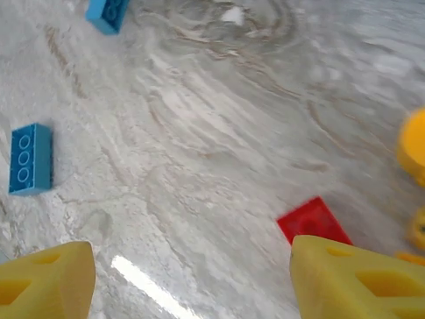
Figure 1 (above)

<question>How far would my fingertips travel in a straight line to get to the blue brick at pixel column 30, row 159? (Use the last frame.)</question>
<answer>About 26.8cm.</answer>
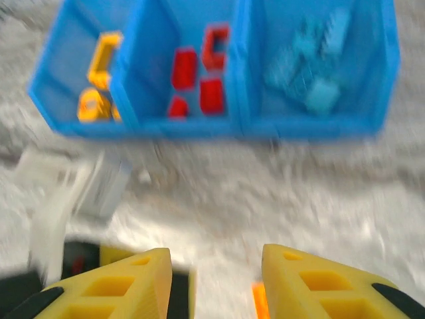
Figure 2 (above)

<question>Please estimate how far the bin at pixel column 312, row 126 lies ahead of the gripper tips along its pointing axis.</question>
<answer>20.8cm forward.</answer>
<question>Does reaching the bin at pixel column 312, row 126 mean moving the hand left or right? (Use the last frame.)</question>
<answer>It's right for the bin at pixel column 312, row 126.</answer>
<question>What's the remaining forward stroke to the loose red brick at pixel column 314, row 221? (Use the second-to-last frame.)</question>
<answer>9.5cm more.</answer>
